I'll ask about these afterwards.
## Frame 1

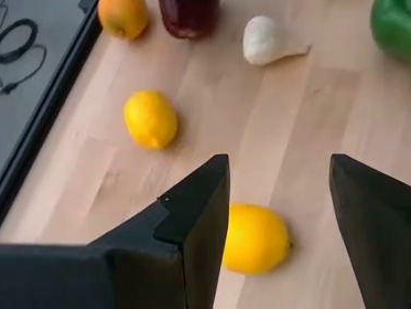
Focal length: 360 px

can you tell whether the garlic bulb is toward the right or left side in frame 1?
right
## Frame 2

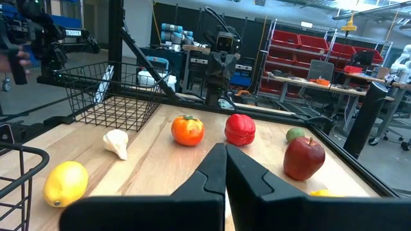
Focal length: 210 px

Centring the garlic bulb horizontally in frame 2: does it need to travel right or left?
right
